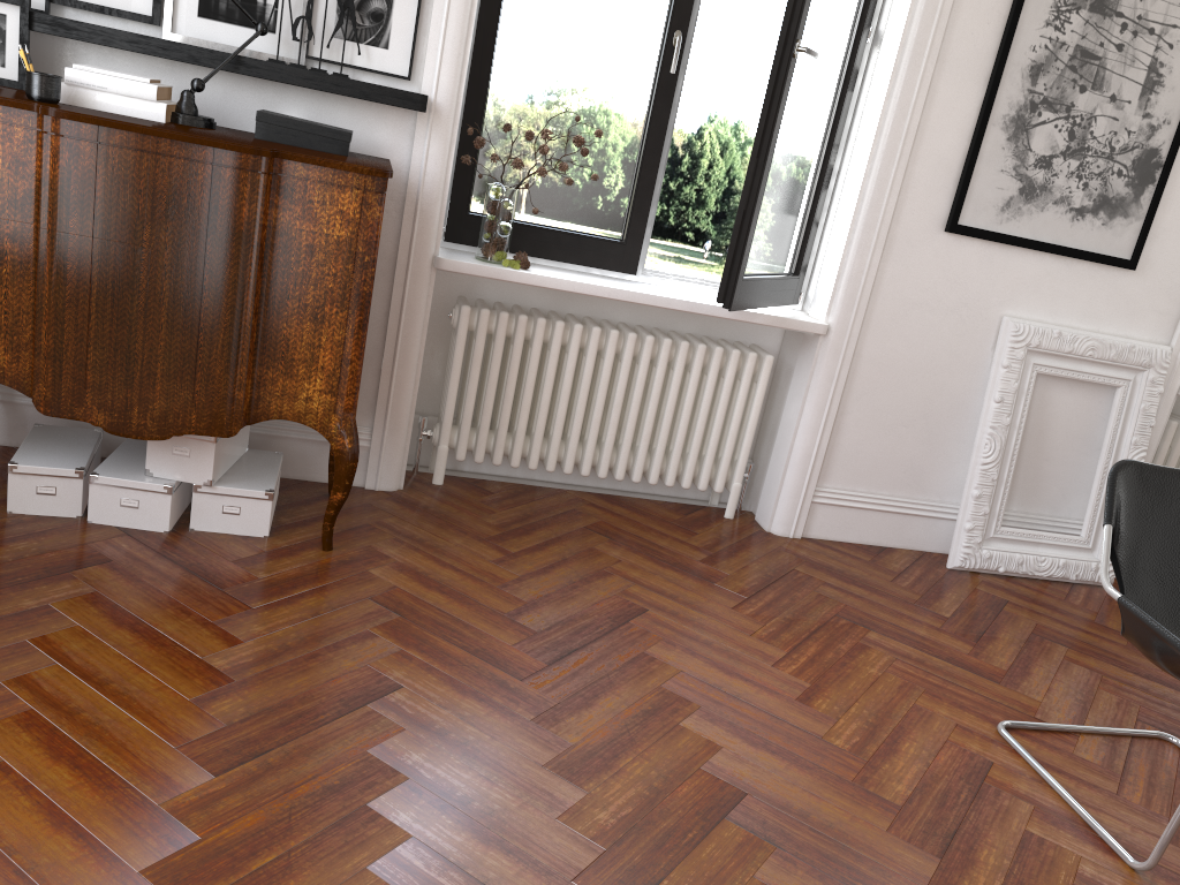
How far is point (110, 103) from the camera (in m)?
2.95
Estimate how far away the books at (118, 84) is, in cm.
297.3
